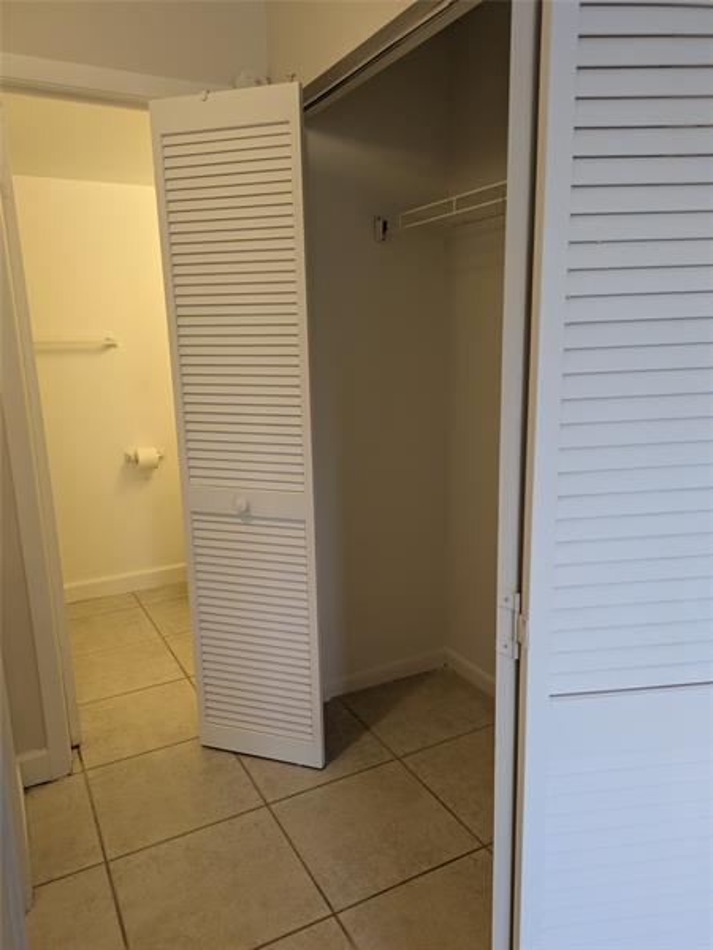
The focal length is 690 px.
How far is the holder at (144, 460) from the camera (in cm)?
367.5
